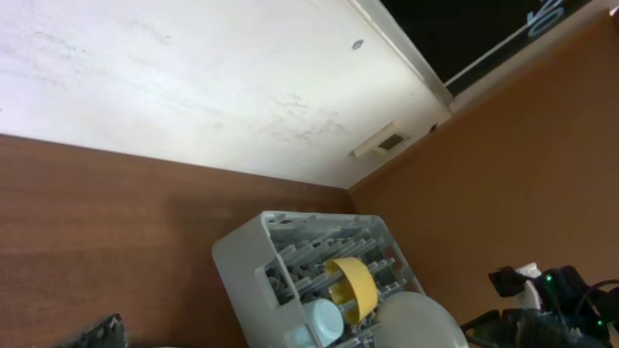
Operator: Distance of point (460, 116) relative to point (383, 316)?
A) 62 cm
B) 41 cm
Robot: A) 62 cm
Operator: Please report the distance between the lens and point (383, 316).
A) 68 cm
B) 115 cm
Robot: A) 68 cm
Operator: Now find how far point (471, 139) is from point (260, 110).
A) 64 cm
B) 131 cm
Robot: A) 64 cm
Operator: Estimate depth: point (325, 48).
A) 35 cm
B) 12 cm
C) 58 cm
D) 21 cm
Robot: C) 58 cm
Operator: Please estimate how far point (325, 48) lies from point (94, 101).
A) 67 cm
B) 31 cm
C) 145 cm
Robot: B) 31 cm
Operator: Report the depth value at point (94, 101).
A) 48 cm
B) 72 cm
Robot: A) 48 cm
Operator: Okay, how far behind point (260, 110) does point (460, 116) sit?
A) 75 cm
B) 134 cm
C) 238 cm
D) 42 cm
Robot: D) 42 cm
